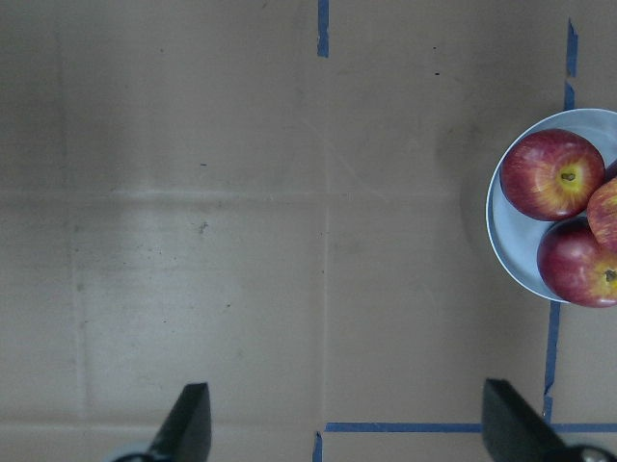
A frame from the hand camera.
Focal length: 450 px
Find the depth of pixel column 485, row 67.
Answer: 41.9 centimetres.
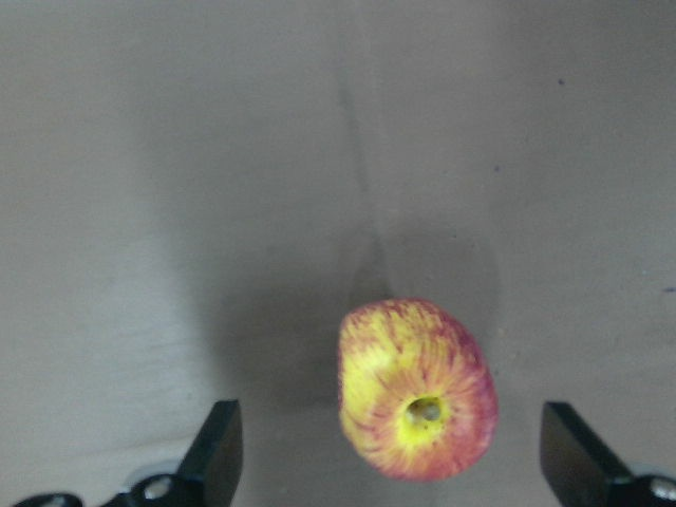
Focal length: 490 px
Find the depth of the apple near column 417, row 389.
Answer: 18.7 centimetres.
